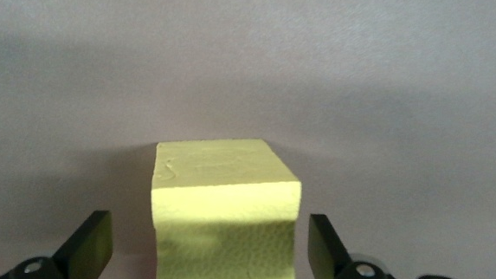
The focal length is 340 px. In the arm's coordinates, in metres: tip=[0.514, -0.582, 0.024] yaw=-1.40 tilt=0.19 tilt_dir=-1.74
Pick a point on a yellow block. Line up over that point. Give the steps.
Yellow block: pixel (224, 223)
Going straight down, the gripper lands at: (211, 231)
Error right in the picture ~ 0.002 m
Error up in the picture ~ 0.022 m
Picture right, in the arm's axes = (cos(yaw), sin(yaw)) = (cos(-1.40), sin(-1.40)) = (0.170, -0.985)
Picture up, in the arm's axes = (-sin(yaw), cos(yaw)) = (0.985, 0.170)
Move = error right * picture right + error up * picture up = 0.002 * (0.170, -0.985) + 0.022 * (0.985, 0.170) = (0.022, 0.002) m
Goal = tip + move = (0.514, -0.582) + (0.022, 0.002) = (0.536, -0.580) m
Length of the move = sqrt(0.022**2 + 0.002**2) = 0.022 m
Lined up before moving (within 0.02 m)? 0.022 >= 0.02, so no
